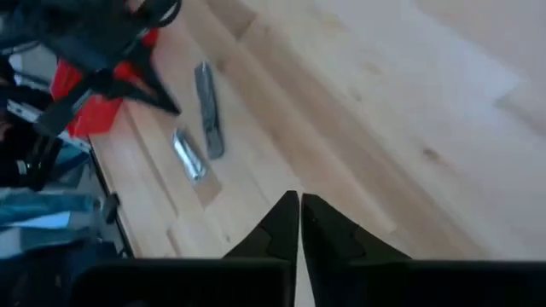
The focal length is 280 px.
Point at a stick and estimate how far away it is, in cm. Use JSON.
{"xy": [210, 111], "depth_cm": 35.0}
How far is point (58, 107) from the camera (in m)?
0.243
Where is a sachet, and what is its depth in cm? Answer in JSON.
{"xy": [188, 155], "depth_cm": 36.7}
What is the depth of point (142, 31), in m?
0.260
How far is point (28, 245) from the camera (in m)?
1.076
